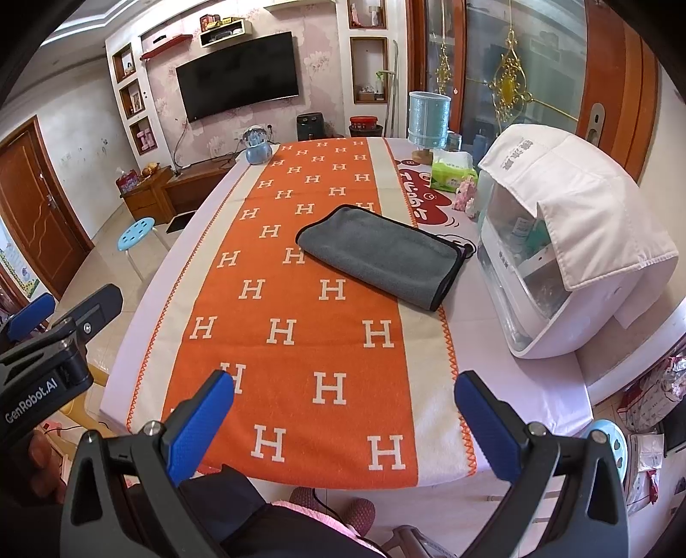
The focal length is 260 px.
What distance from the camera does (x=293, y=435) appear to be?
0.300 m

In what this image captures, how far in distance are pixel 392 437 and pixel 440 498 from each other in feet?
2.785

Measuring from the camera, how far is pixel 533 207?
0.234m

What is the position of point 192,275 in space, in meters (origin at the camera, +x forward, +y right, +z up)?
(0.507, -0.333, 0.044)

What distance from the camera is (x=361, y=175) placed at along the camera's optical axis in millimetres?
738

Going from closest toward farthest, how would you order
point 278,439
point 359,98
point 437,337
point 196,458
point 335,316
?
point 196,458 → point 278,439 → point 437,337 → point 335,316 → point 359,98

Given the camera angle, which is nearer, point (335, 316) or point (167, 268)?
point (335, 316)

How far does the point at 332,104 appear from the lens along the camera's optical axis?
1.837 meters

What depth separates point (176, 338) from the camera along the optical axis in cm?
40.4

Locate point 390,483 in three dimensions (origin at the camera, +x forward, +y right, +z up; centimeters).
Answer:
(25.5, 5.7, -22.8)

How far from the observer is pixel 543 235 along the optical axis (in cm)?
33.5

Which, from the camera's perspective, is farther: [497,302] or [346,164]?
[346,164]

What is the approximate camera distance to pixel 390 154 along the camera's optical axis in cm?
85.8

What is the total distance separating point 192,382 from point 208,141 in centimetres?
259.9

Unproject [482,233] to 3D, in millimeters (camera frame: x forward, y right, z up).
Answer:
(406, 244, 108)

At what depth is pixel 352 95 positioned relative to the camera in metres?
1.704

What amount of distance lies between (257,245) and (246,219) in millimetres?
127

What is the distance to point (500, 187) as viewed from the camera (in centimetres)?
34.4

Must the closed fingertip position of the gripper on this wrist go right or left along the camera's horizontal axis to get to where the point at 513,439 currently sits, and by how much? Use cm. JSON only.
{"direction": "right", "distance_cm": 5.2}

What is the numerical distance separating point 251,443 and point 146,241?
260.0 cm

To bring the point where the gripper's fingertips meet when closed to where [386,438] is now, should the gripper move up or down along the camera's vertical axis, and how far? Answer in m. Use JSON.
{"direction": "down", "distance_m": 0.143}

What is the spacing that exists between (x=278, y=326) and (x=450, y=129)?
3.308 ft

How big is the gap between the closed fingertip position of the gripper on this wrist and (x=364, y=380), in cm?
23.3

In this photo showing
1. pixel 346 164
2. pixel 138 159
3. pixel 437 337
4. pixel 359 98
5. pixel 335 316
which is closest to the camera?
pixel 437 337

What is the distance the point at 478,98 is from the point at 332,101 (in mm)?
1656

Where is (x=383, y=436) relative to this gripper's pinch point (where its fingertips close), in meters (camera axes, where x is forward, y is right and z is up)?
(0.164, 0.049, -0.141)

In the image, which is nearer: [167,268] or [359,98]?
[167,268]
